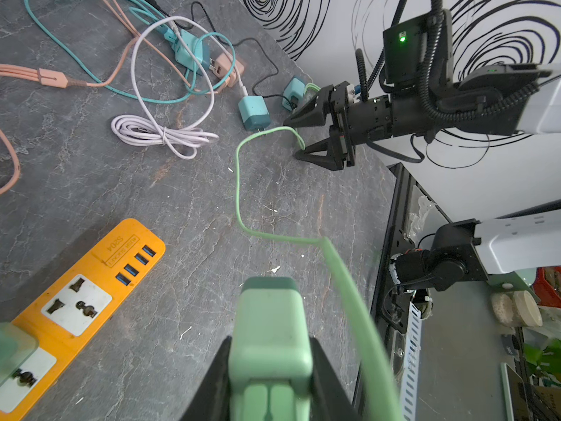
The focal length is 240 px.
The Euclidean distance from the orange power strip at column 89, row 288 to the green plug at column 270, row 320 measures 19.3 centimetres.
From the viewpoint of this photo, the orange power strip at column 89, row 288 is 18.9 centimetres away.
The green plug at column 270, row 320 appears at a camera distance of 7.9 centimetres.
Comparing the point at column 95, row 380 and the point at column 474, row 356, the smaller distance from the camera belongs to the point at column 95, row 380.
Looking at the point at column 329, row 314 and the point at column 297, row 314, the camera sits closer to the point at column 297, row 314.
In terms of distance to the camera, between the point at column 125, row 42 and the point at column 90, row 188 the larger belongs to the point at column 125, row 42.
Taking depth into account, the point at column 329, row 314 and the point at column 125, row 42 are 46.7 centimetres apart.
Straight-line distance, the point at column 213, row 53 to the point at column 90, row 188: 30.1 centimetres.
